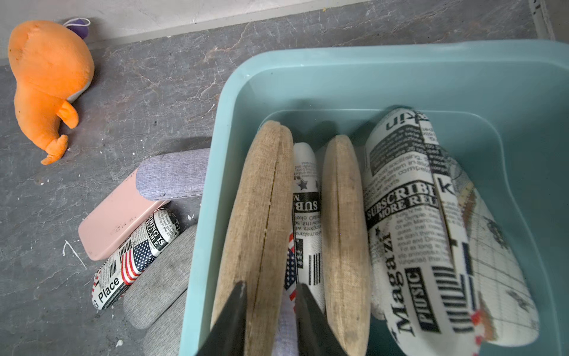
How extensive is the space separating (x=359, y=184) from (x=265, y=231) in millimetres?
87

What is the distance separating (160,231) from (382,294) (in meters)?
0.285

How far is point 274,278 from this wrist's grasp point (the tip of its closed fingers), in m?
0.007

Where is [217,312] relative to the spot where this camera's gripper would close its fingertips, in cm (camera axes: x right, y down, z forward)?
(-2.8, 1.0, 0.1)

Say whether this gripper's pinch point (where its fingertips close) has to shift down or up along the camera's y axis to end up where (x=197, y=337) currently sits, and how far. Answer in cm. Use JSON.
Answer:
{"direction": "down", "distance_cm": 3.9}

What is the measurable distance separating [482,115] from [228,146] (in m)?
0.196

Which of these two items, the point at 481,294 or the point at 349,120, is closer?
the point at 481,294

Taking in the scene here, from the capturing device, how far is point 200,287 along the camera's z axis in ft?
0.408

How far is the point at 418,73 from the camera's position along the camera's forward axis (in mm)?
132

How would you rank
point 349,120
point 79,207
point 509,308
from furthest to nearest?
point 79,207
point 349,120
point 509,308

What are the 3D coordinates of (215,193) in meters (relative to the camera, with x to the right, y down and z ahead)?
(-0.039, 0.010, 0.134)

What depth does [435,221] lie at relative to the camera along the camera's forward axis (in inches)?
4.33

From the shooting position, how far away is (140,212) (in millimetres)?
305

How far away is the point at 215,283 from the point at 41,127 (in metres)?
0.479

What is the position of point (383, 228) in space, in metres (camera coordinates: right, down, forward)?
(0.073, 0.032, 0.133)

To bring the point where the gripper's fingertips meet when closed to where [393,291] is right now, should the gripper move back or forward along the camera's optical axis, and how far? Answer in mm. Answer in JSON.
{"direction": "forward", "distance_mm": 22}

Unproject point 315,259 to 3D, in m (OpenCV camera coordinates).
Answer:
(0.034, 0.062, 0.162)

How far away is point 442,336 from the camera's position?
0.092 meters

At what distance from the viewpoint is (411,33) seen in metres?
0.310

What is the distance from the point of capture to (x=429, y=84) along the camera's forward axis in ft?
0.455

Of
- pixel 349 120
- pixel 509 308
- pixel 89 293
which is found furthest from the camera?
pixel 89 293

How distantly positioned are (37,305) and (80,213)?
15.8 cm

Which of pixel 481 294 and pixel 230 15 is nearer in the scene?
pixel 481 294

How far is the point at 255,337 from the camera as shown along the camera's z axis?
9.2 cm

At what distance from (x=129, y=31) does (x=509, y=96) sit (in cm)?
58.6

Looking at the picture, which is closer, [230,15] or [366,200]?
[366,200]

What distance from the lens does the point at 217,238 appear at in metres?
0.131
